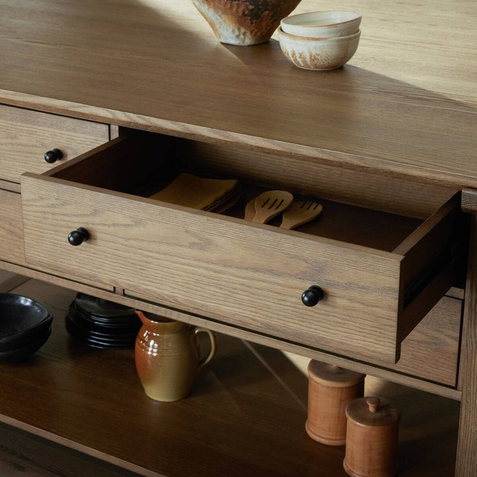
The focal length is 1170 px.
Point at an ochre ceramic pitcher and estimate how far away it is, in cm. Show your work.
Pixel: (169, 356)
Opposite edges: (165, 318), (172, 400)
Apparent size = √((172 - 165)² + (400 - 318)²) = 82 px
Real size ≈ 18.4 cm
Distance = focal length × real size / apparent size = 1170 × 18.4 / 82 = 262.5 cm
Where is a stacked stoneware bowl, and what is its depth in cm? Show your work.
Pixel: (320, 38)
Opposite edges: (279, 43), (360, 34)
Apparent size = √((360 - 279)² + (43 - 34)²) = 81 px
Real size ≈ 16.1 cm
Distance = focal length × real size / apparent size = 1170 × 16.1 / 81 = 232.6 cm
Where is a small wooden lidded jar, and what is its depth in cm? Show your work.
Pixel: (330, 401)
Opposite edges: (324, 443), (335, 366)
Apparent size = √((335 - 324)² + (443 - 366)²) = 78 px
Real size ≈ 16.5 cm
Distance = focal length × real size / apparent size = 1170 × 16.5 / 78 = 247.5 cm
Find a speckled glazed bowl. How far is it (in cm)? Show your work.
Pixel: (318, 50)
Opposite edges: (281, 50), (355, 51)
Apparent size = √((355 - 281)² + (51 - 50)²) = 74 px
Real size ≈ 14.6 cm
Distance = focal length × real size / apparent size = 1170 × 14.6 / 74 = 230.8 cm
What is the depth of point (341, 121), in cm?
208.9
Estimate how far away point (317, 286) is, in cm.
190.1
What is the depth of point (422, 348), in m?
2.104
